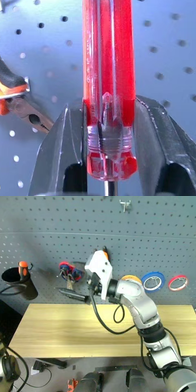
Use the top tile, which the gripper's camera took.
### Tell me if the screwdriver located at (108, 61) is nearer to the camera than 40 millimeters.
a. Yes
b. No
b. No

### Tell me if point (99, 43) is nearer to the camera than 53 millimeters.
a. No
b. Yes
a. No

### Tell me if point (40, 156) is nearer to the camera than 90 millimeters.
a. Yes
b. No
a. Yes

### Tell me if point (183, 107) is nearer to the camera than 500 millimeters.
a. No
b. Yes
b. Yes

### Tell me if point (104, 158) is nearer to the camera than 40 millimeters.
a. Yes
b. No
b. No

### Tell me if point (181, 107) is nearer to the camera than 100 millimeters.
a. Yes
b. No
b. No

